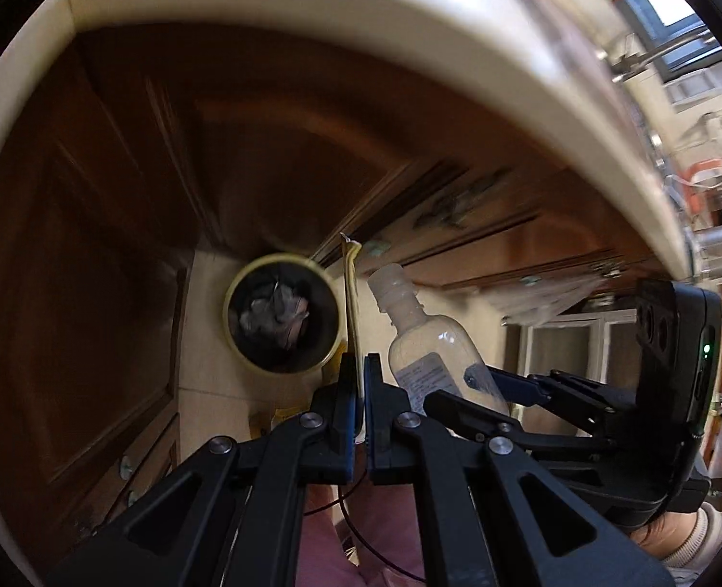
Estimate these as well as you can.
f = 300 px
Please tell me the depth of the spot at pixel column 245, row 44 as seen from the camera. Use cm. It's roughly 11.6 centimeters from the lens.
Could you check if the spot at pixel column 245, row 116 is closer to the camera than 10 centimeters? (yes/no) no
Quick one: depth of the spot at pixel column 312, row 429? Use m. Approximately 0.074 meters.
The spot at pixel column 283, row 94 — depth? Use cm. It's 16.7 centimeters away.
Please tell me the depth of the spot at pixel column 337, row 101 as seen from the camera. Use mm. 175 millimeters, roughly.
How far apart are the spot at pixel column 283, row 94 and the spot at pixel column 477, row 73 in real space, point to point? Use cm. Somewhere around 12.8 centimeters.
